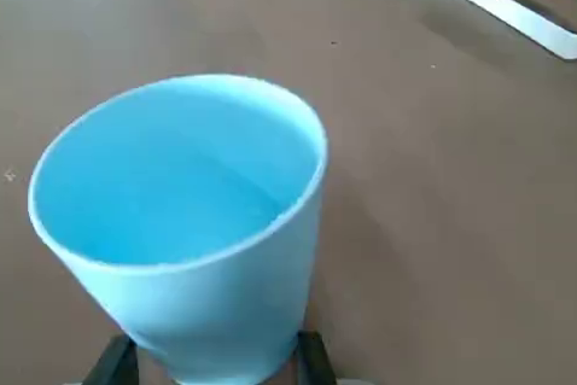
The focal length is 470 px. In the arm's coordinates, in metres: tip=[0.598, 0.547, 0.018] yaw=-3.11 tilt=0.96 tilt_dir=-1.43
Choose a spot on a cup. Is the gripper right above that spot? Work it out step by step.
Cup: pixel (186, 222)
Where the gripper would land: (227, 367)
Error right in the picture ≈ -0.006 m
Error up in the picture ≈ 0.027 m
Picture right, in the arm's axes = (cos(yaw), sin(yaw)) = (cos(-3.11), sin(-3.11)) = (-1.000, -0.032)
Picture up, in the arm's axes = (-sin(yaw), cos(yaw)) = (0.032, -1.000)
Move = error right × picture right + error up × picture up = -0.006 × (-1.000, -0.032) + 0.027 × (0.032, -1.000) = (0.007, -0.027) m
New position = tip + move = (0.598, 0.547) + (0.007, -0.027) = (0.605, 0.520) m
Length of the move = √(0.007² + (-0.027)²) = 0.028 m
Lined up (within 0.02 m)? 0.028 ≥ 0.02, so no
